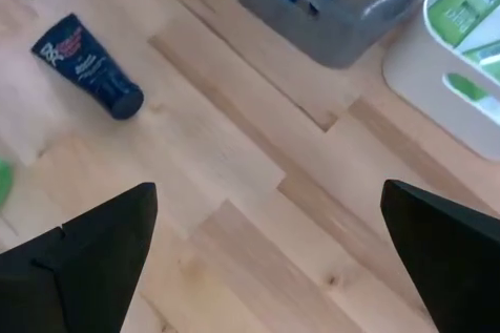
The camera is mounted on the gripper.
Q1. How far does the dark tube at (87, 65) extend at its longest, in centimetres? A rough figure will do. Spell it out.
A1. Nine centimetres.

Q2. At what distance from the camera does the dark tube at (87, 65) appear, in centimetres? A rough figure will do. Spell it out.
A2. Twenty-five centimetres.

Q3. Judging by the image, how wide do you think the dark tube at (87, 65) is, in centimetres? A rough figure will do. Spell it out.
A3. Three centimetres.

